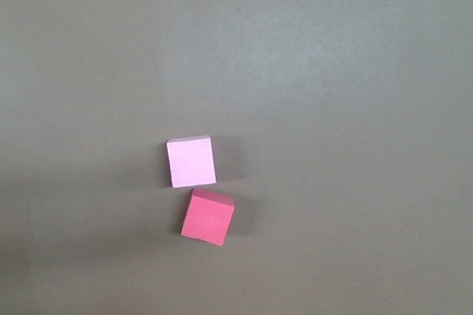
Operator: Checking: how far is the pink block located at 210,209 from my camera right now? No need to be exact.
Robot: 58 cm or so.
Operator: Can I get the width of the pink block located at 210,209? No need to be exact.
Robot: 6 cm, roughly.
